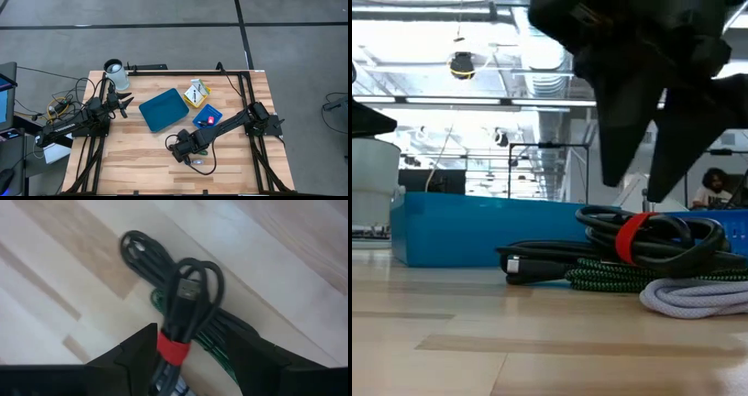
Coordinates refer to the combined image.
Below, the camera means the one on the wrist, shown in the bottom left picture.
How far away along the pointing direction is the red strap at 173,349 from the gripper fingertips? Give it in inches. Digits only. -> 0.4
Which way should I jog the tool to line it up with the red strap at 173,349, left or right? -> left
